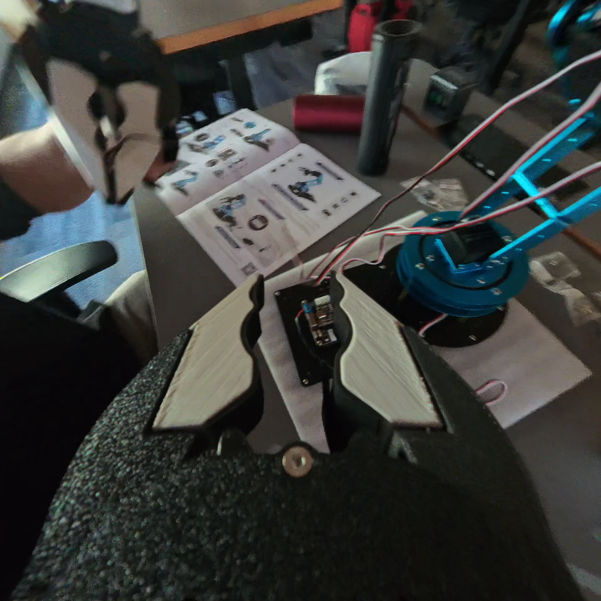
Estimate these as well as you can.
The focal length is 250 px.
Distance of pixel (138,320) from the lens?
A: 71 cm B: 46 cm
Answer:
B
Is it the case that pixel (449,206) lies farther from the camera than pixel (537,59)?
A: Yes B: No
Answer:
B
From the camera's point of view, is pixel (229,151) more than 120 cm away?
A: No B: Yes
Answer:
A
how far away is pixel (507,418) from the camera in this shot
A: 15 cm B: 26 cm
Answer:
B
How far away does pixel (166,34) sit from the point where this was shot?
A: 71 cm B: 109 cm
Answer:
A
